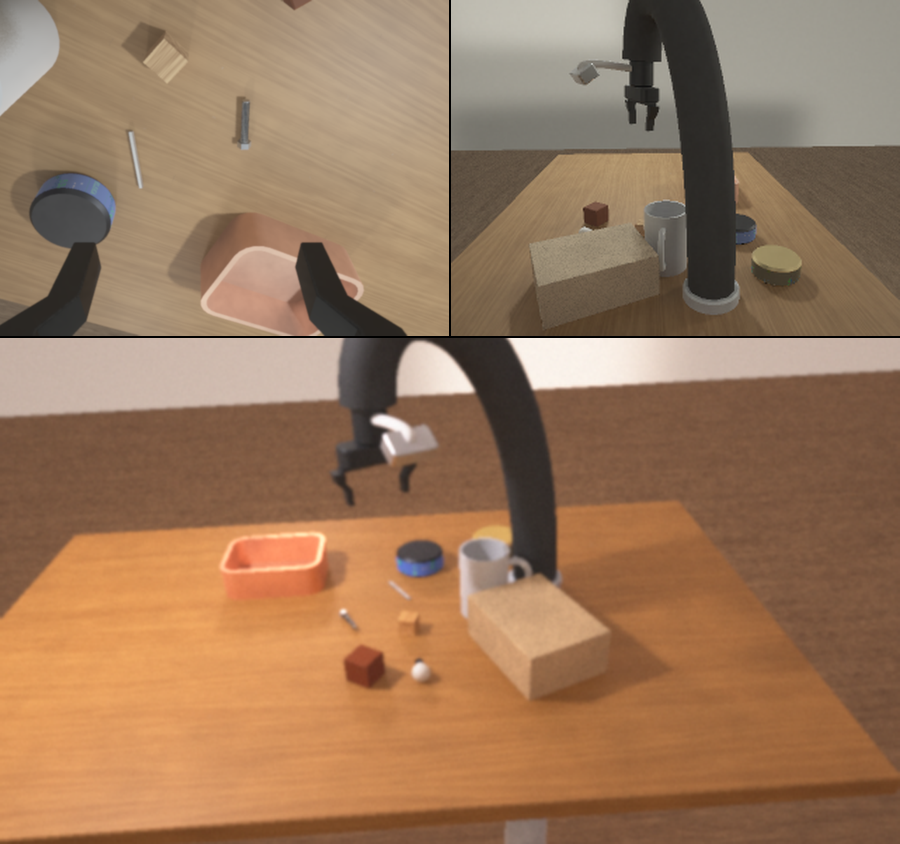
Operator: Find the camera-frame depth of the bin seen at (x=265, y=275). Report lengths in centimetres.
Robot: 48.5 centimeters.
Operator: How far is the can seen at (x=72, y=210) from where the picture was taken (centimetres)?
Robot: 36.4 centimeters.
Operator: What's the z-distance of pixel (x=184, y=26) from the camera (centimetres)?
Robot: 30.8 centimeters.
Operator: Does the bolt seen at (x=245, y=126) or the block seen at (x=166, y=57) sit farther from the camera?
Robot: The bolt.
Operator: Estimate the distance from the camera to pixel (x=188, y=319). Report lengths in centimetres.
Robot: 53.4 centimeters.
